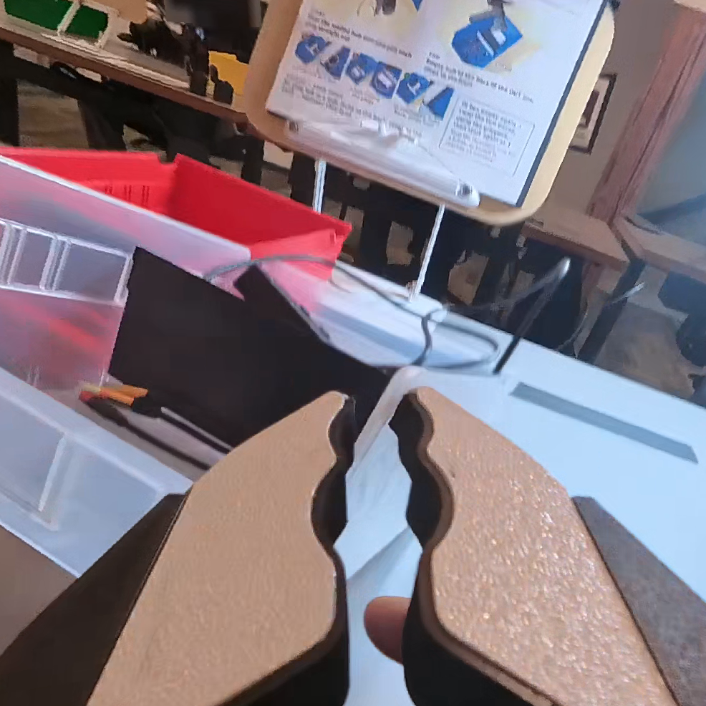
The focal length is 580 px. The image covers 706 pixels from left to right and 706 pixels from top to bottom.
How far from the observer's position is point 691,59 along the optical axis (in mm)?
2377

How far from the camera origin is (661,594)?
7.1 cm

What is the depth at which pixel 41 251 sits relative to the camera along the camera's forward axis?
267mm

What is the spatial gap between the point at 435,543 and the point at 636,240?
1.904 m

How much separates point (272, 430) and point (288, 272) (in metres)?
0.381

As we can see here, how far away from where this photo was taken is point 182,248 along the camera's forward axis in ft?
1.044

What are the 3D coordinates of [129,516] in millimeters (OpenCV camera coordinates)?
(-59, 45, 153)

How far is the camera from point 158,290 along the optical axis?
0.867ft

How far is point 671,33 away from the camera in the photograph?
2444 millimetres

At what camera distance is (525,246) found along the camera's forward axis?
1.804 meters

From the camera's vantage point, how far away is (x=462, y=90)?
0.621 m

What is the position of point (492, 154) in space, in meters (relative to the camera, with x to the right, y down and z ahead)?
(0.145, -0.192, 0.611)

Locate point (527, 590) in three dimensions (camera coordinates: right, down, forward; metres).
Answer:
(0.024, 0.033, 0.073)

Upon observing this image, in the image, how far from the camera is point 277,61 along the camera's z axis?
2.161 feet
